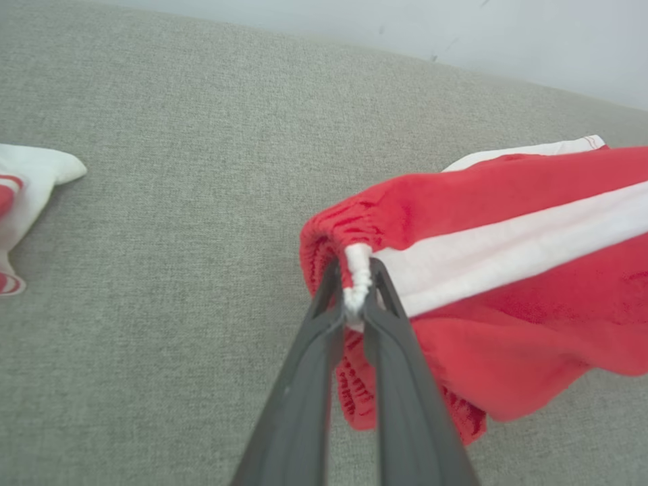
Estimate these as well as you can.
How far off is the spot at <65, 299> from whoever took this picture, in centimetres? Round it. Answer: 14 cm
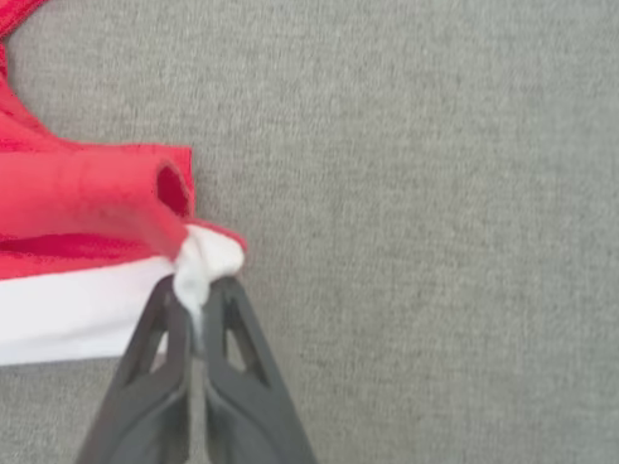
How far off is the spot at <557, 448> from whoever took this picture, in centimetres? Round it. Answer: 18 cm
